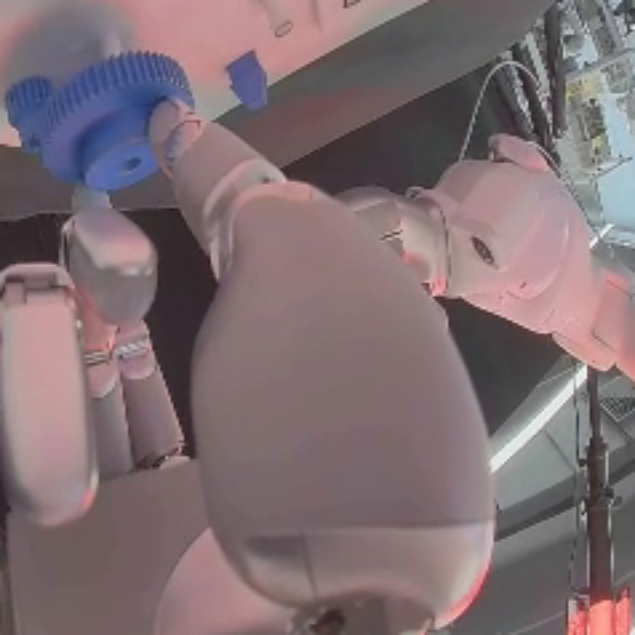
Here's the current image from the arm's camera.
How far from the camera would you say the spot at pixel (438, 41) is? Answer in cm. Close to 32.6 cm.
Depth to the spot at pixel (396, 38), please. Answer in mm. Estimated at 270 mm.
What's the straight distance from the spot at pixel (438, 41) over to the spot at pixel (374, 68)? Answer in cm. Close to 7.6 cm.
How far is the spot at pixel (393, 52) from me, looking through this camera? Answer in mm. Somewhere near 300 mm.
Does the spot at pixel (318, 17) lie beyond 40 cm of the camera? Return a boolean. false
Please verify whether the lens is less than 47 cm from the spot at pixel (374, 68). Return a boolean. true
